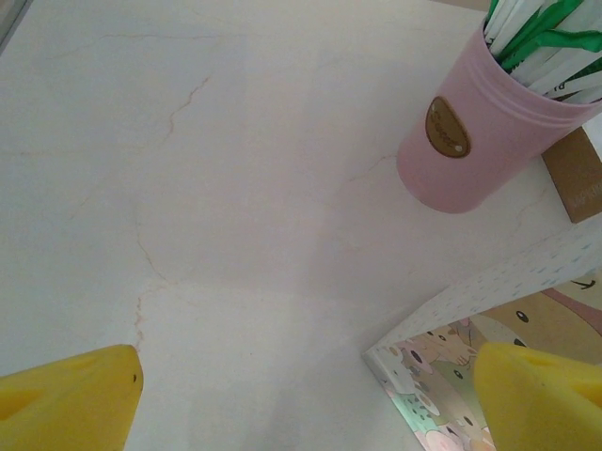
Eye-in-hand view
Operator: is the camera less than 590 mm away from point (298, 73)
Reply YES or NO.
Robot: YES.
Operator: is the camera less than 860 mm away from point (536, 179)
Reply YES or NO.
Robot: YES.
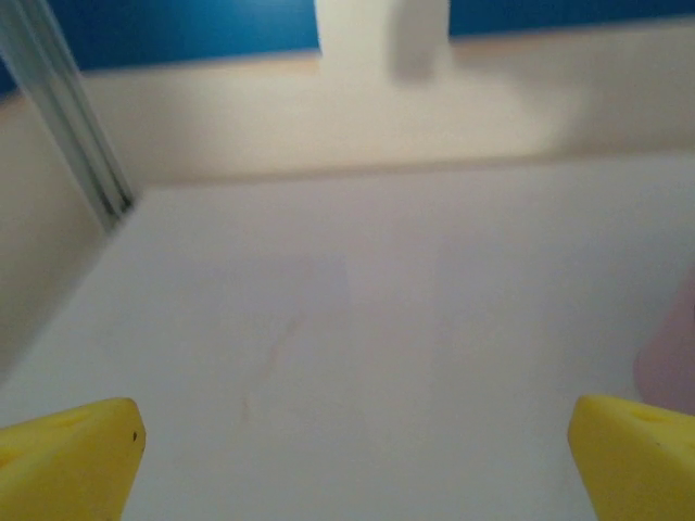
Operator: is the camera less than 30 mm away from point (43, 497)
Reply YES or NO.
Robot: NO.
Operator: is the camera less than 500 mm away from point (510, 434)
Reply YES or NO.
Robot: YES.
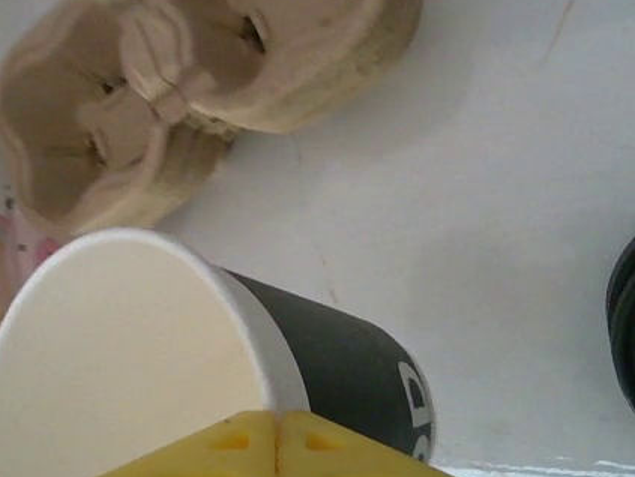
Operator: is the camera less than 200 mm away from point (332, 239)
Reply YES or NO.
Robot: NO.
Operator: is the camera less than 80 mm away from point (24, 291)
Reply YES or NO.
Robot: NO.
